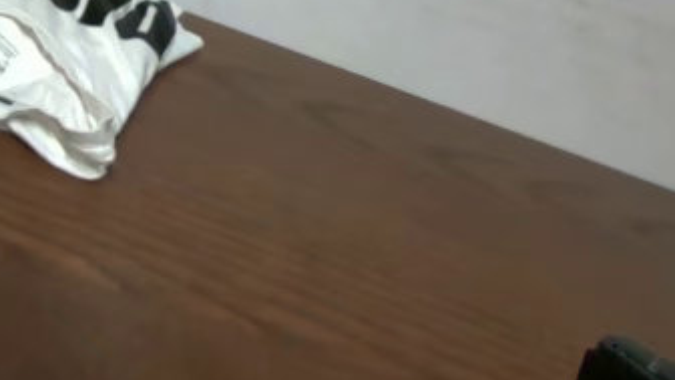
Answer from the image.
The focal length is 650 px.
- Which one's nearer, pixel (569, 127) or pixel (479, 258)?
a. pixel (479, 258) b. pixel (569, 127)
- a
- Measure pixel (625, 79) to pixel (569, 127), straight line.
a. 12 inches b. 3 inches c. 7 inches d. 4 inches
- b
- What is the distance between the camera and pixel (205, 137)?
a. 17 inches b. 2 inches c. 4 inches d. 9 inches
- a
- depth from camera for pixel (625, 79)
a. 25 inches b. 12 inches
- a
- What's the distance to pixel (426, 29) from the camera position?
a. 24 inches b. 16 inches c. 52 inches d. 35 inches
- a
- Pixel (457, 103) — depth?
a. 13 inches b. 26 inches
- b
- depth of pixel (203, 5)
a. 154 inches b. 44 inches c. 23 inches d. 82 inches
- c
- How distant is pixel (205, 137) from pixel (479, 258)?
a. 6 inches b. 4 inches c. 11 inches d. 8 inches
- d
